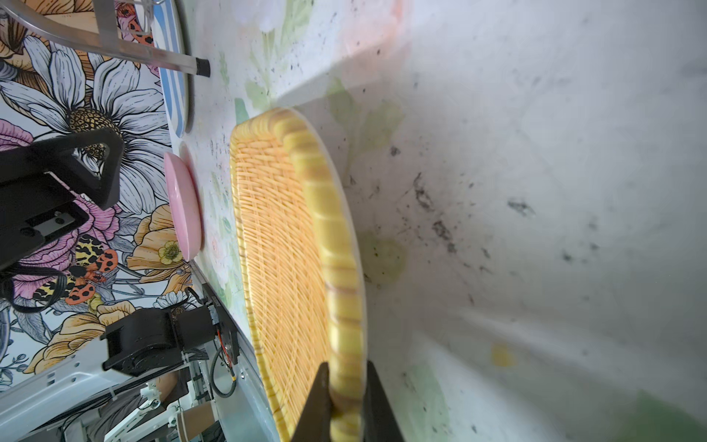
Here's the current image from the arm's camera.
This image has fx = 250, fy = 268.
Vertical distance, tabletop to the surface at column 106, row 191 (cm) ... 10.6
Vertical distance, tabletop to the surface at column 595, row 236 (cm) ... 0.0
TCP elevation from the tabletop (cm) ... 3.7
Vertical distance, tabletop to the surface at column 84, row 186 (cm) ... 12.0
